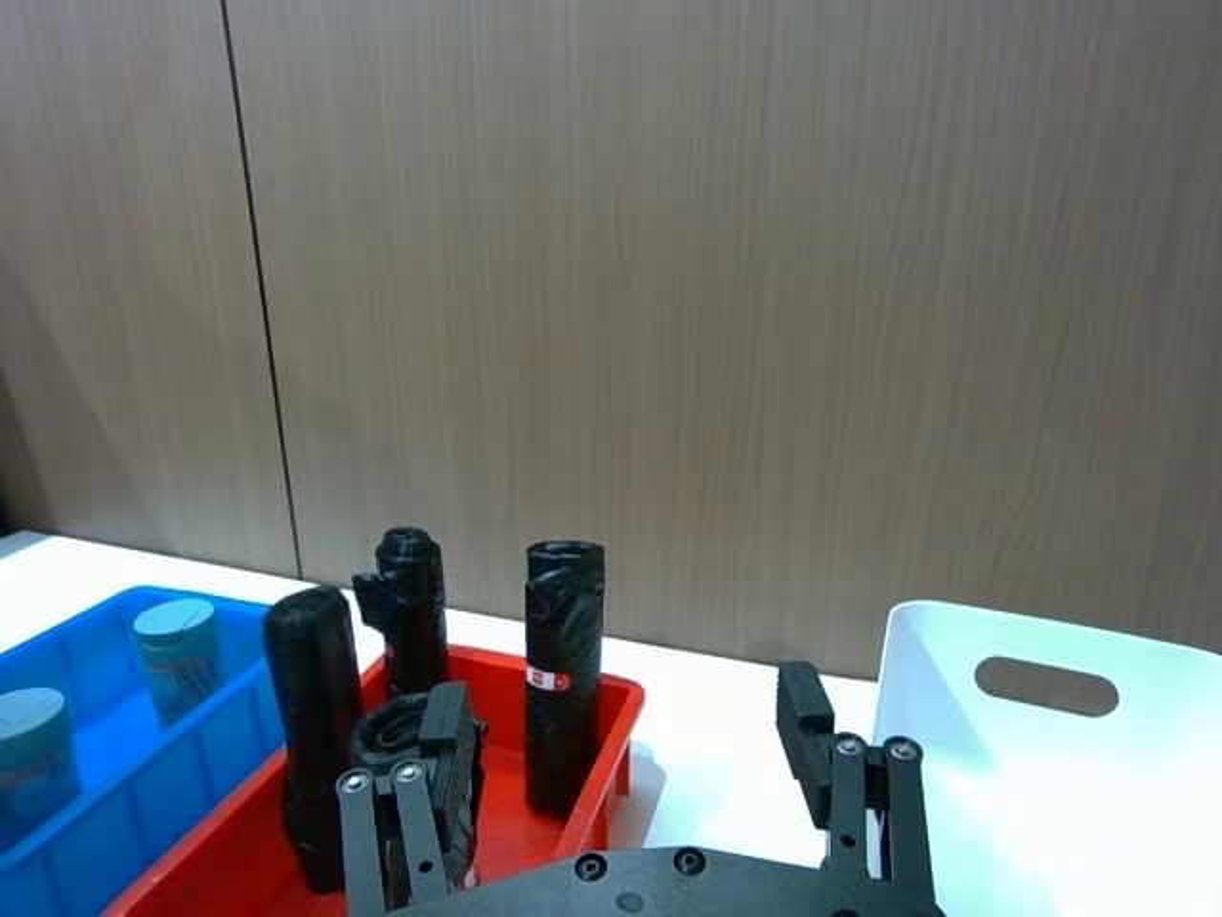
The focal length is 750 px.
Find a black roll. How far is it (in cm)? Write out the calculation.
Position in the image: (566, 574)
Edge pixels: (527, 677), (598, 677)
Apparent size = 598 - 527 = 71 px
Actual size ≈ 4.1 cm
Depth = focal length × actual size / apparent size = 750 × 4.1 / 71 = 43.3 cm
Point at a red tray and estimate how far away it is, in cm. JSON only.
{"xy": [231, 868], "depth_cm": 36.4}
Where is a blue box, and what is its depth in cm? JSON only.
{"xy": [155, 778], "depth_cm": 40.4}
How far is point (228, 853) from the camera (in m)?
0.361
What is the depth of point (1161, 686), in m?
0.435
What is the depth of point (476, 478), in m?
0.652
